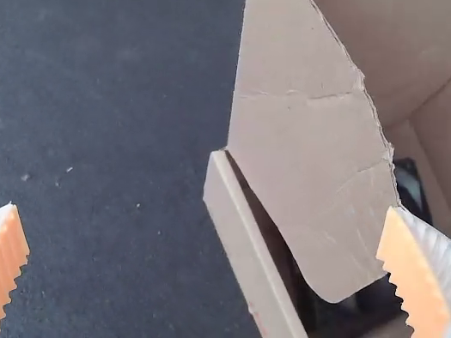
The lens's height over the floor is 291 mm.
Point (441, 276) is 198 mm above the floor.
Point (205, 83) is 0 mm above the floor.
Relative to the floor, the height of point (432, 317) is 198 mm.
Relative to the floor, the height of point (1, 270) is 178 mm.
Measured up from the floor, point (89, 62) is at 0 mm.
